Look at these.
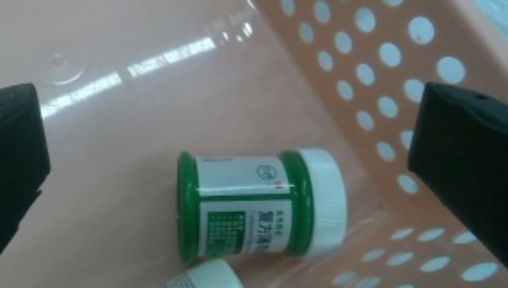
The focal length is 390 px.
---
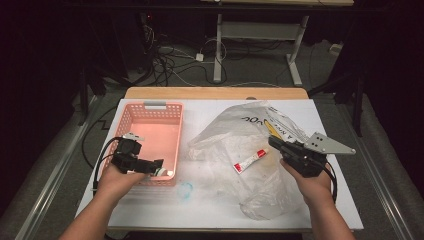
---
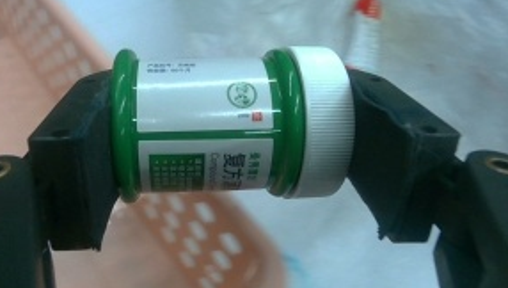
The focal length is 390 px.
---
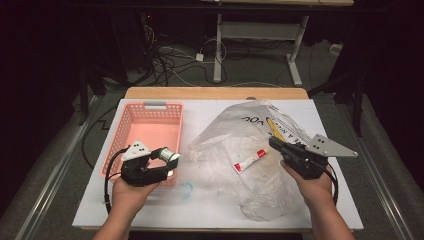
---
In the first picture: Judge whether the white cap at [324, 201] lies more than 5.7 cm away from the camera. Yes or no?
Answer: Yes.
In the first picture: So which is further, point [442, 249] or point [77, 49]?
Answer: Point [77, 49].
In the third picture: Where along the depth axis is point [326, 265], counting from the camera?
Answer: ~22.2 cm.
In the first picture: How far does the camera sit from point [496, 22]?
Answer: ~22.6 cm.
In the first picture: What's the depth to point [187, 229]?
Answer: ~12.5 cm.
